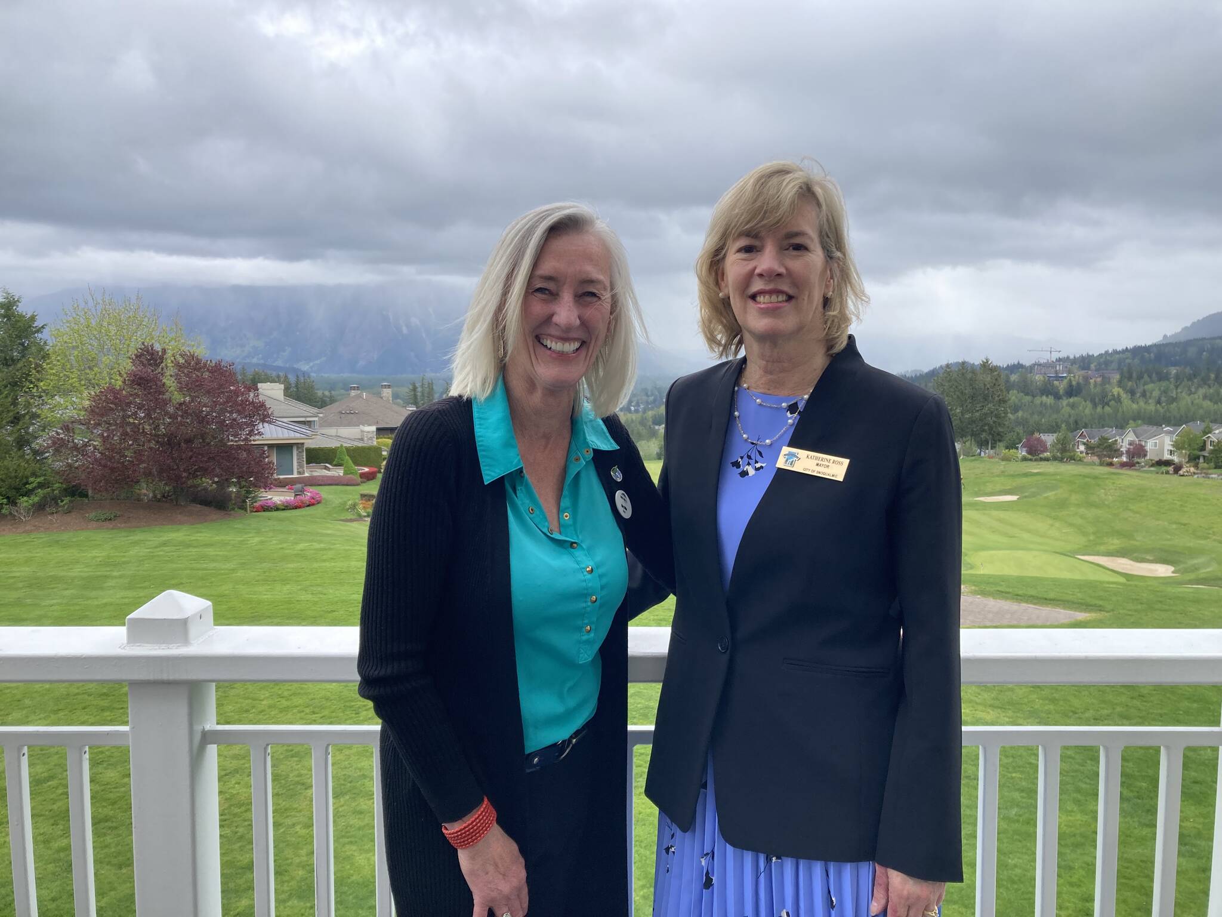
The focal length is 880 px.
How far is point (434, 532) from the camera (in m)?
1.029
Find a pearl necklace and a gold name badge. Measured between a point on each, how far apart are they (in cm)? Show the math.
Pearl necklace: pixel (756, 445), depth ≈ 112.8 cm
Gold name badge: pixel (812, 464), depth ≈ 107.5 cm
Difference in the image plane ≈ 6.4 cm
Depth difference = 112.8 - 107.5 = 5.3 cm
Distance = √(difference in the image plane² + depth difference²) = √(6.4² + 5.3²) = 8.3 cm
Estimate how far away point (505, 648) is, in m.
1.059
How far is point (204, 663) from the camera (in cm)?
123.5
